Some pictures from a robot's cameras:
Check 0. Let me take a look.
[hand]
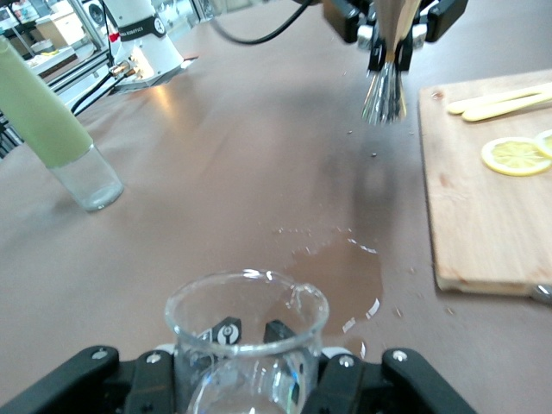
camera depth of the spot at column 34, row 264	44.5 centimeters.
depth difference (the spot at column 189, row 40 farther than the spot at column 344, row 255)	93.5 centimeters.
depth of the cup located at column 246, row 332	14.5 centimeters.
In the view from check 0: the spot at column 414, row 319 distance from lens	25.4 centimeters.
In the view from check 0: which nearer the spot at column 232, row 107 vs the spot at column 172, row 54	The spot at column 232, row 107.
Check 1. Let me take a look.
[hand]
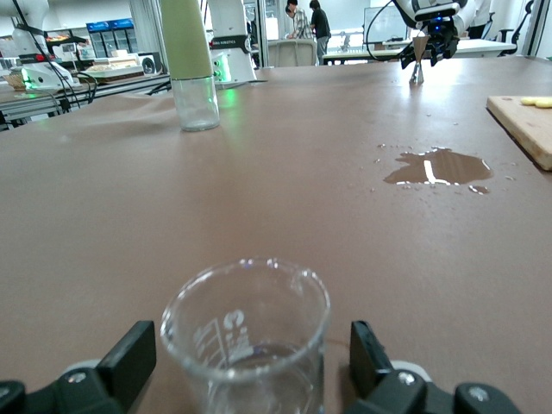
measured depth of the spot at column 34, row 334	17.3 centimeters.
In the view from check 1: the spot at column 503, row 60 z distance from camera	126.7 centimeters.
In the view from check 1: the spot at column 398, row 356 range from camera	14.7 centimeters.
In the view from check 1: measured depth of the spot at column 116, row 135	56.4 centimeters.
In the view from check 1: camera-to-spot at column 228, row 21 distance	102.8 centimeters.
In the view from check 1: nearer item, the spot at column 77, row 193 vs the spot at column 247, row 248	The spot at column 247, row 248.
